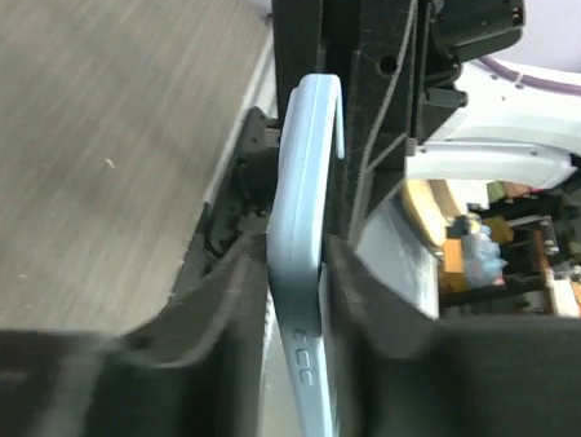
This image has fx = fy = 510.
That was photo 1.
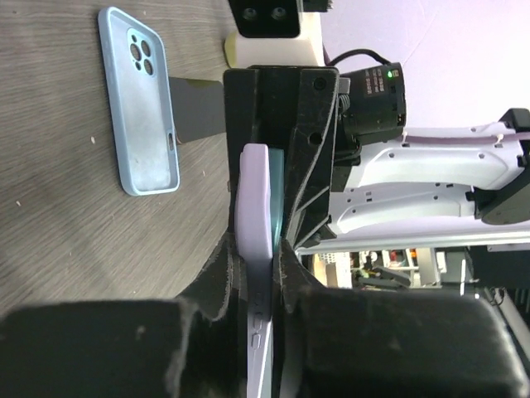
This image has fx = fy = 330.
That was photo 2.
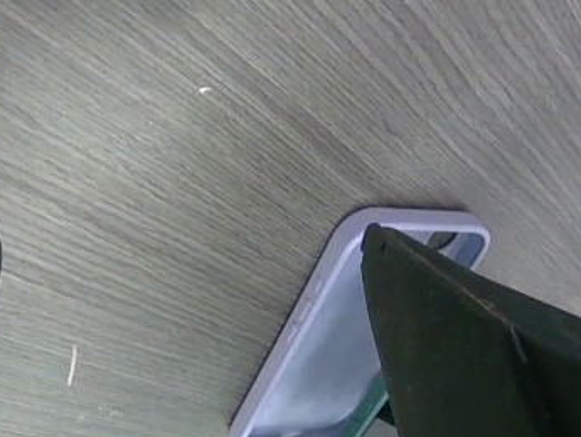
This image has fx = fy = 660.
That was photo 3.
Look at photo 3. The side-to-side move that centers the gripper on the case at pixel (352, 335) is 0.08m right.
